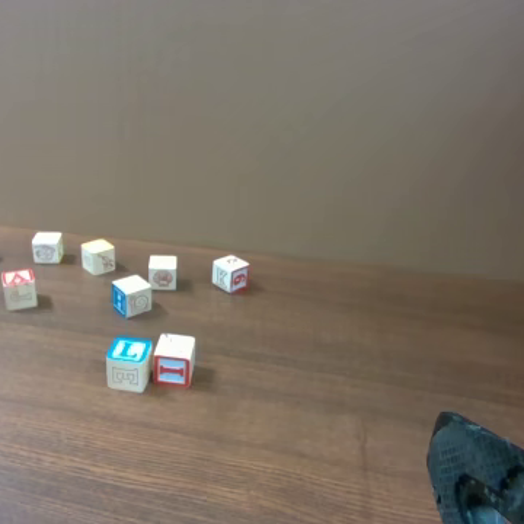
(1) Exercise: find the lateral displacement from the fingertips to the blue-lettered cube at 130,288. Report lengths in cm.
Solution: Left: 7 cm.
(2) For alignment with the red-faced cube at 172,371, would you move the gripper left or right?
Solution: Left.
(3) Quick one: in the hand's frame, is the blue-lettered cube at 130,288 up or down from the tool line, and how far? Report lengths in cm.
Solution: Down: 15 cm.
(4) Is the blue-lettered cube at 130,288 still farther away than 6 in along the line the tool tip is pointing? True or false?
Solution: True.
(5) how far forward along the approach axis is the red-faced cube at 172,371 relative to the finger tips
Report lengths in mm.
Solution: 238 mm.
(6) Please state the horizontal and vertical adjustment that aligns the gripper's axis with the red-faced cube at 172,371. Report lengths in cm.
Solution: Left: 3 cm; down: 17 cm.
